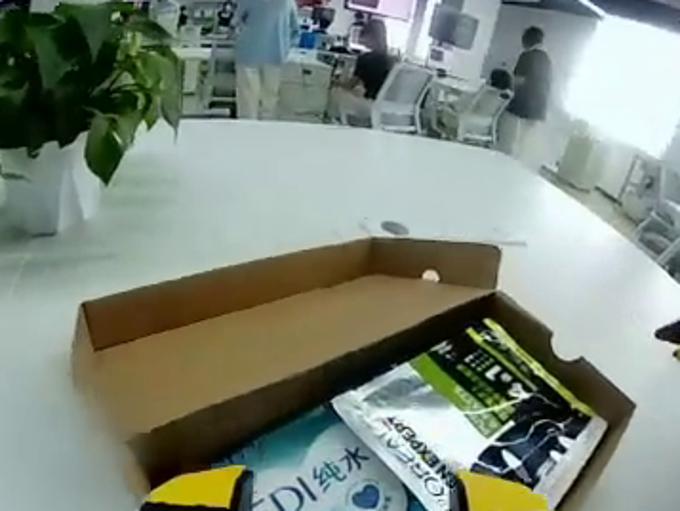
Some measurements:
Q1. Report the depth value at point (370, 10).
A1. ~110.2 inches

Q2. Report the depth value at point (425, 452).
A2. ~7.8 inches

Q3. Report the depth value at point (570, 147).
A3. ~155.4 inches

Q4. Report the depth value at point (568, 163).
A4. ~158.1 inches

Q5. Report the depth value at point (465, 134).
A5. ~117.3 inches

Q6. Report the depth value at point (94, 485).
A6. ~7.7 inches

